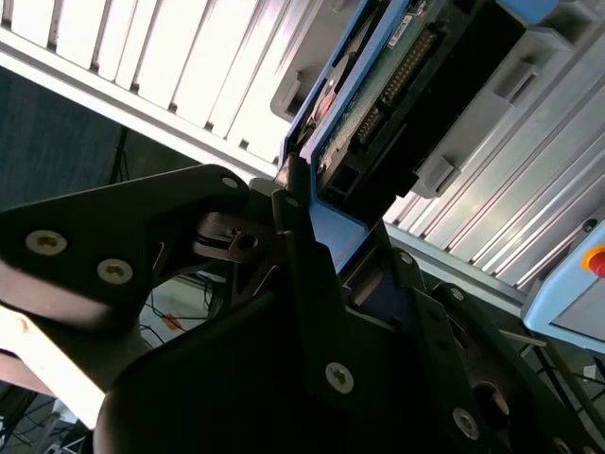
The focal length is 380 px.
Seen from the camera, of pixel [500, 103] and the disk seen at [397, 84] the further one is pixel [500, 103].
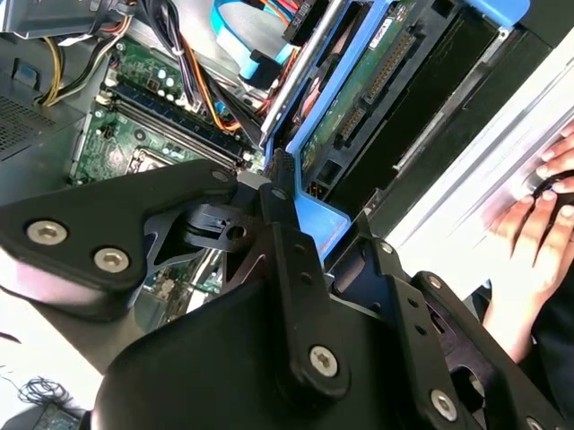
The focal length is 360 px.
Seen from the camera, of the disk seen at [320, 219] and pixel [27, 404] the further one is pixel [27, 404].
